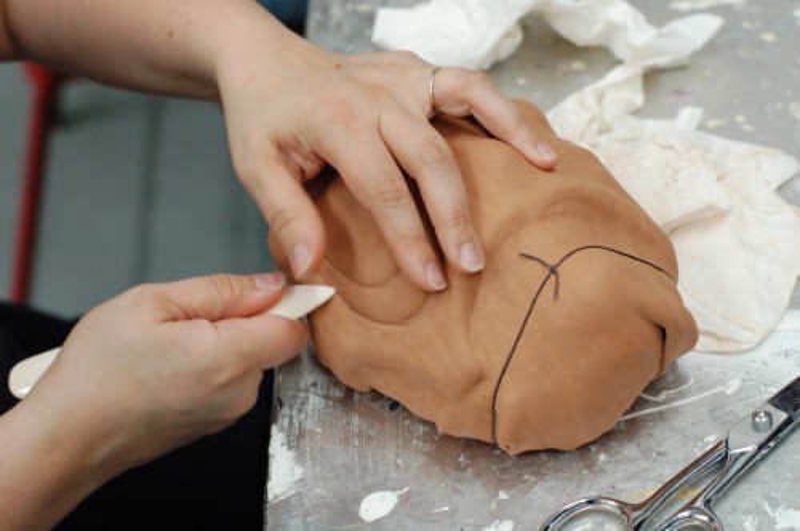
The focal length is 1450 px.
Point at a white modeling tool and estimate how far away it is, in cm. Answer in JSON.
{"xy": [284, 307], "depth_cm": 68.1}
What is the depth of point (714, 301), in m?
0.742
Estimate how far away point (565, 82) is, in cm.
88.0
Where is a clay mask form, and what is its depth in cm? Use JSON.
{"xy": [516, 311], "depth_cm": 65.6}
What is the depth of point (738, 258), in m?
0.758
